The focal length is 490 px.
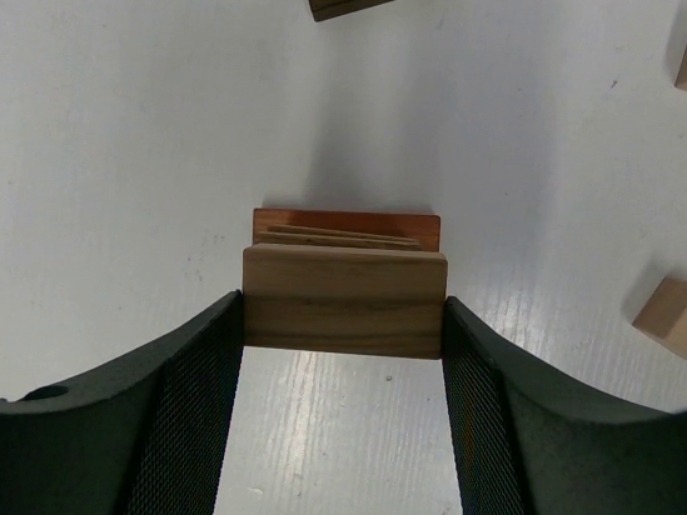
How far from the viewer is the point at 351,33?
9.44 inches

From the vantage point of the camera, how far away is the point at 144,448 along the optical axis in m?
0.08

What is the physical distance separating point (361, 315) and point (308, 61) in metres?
0.15

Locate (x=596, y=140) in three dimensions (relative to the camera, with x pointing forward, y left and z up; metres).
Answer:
(0.235, -0.125, 0.058)

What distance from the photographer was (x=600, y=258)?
0.785 ft

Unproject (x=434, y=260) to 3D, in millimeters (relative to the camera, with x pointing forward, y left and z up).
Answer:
(139, -26, -1)

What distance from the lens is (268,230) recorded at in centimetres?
23.1

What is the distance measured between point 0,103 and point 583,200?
303 millimetres

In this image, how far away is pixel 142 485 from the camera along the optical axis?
81 millimetres

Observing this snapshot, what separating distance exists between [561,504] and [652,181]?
0.733 ft

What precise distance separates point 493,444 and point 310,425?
0.602 feet

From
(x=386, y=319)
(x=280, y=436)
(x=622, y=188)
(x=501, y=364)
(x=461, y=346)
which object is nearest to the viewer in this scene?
(x=501, y=364)

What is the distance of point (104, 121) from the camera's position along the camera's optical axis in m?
0.25

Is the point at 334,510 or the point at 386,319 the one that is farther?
the point at 334,510

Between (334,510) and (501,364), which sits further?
(334,510)

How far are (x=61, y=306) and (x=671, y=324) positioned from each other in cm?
30.0

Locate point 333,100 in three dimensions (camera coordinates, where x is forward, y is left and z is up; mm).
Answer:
(243, 5, 79)

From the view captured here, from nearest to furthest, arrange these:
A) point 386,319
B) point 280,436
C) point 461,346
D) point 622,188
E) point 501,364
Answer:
point 501,364 < point 461,346 < point 386,319 < point 622,188 < point 280,436

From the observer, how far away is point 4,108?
257 millimetres

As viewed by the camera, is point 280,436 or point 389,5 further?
point 280,436

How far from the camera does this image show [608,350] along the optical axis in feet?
0.80

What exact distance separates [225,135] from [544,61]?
0.16 meters

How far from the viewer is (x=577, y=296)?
0.24 metres
